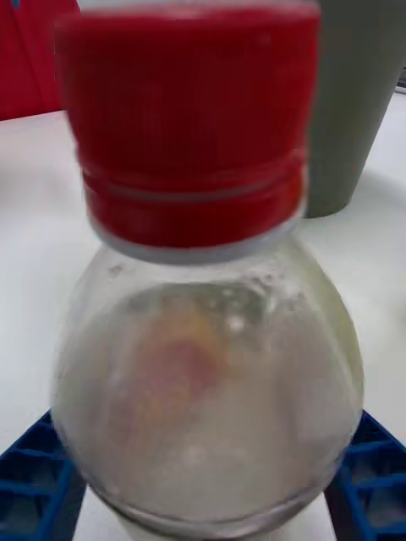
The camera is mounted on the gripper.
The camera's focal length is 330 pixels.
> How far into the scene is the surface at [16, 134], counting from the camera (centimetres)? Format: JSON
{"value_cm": 65.7}
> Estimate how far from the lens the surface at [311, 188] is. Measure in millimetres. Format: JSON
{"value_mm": 359}
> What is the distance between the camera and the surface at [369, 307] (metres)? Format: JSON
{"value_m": 0.282}
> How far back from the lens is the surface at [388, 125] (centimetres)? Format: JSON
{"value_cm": 62.7}
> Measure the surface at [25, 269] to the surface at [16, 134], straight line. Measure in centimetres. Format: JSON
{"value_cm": 46.5}
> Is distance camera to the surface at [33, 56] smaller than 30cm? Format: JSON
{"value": false}
